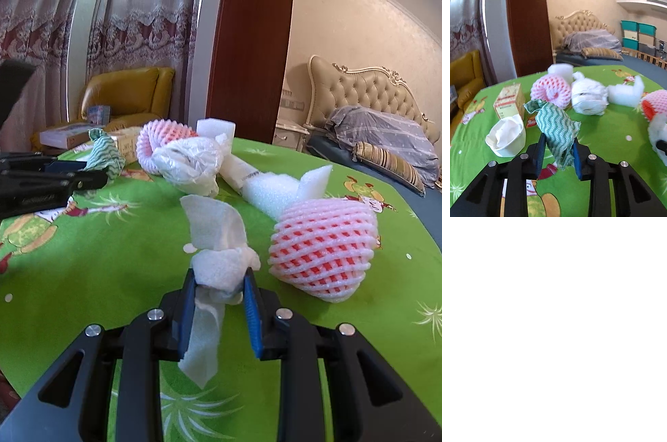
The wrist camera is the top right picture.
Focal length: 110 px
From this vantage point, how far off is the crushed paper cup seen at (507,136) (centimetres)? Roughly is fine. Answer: Around 15 centimetres.
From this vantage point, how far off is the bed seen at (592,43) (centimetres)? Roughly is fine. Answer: Around 146 centimetres.
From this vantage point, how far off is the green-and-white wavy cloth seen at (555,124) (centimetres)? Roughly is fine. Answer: Around 11 centimetres.
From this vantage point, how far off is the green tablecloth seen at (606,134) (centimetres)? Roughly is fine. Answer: Around 17 centimetres.
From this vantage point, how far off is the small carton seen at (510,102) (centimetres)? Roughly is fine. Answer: Around 19 centimetres.
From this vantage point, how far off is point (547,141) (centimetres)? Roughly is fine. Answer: Around 11 centimetres.
